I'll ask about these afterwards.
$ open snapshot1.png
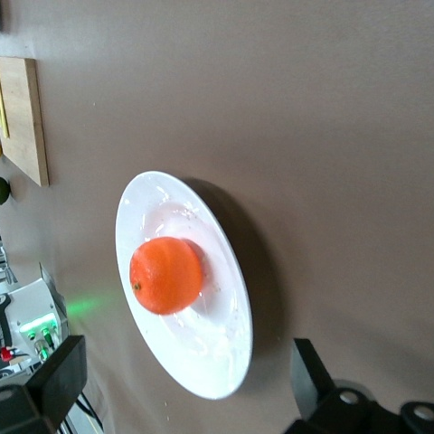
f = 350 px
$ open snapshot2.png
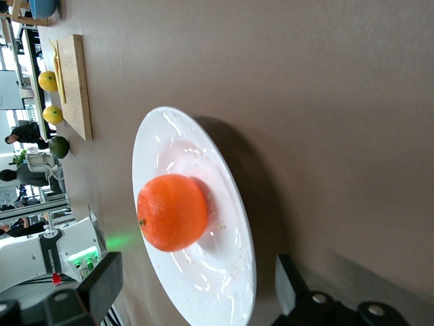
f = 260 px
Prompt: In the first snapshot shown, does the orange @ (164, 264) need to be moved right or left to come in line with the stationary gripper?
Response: right

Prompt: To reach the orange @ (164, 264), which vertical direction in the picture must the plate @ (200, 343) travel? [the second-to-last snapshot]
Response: up

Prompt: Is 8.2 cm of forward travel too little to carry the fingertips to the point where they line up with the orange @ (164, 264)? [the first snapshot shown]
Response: Yes.

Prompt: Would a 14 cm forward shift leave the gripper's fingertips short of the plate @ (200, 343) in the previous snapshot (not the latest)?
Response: Yes.

